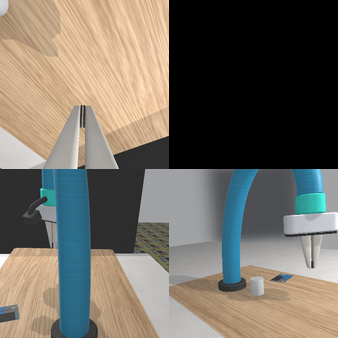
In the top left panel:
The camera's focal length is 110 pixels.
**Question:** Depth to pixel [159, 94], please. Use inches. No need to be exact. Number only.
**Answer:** 8

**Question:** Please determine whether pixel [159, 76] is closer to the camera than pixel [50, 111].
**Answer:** Yes

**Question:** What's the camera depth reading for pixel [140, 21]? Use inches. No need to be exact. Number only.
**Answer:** 6

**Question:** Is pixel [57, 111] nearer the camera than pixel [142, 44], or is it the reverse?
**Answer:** pixel [142, 44]

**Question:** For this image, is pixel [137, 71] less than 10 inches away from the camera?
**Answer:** Yes

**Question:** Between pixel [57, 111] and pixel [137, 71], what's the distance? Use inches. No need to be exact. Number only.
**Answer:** 7

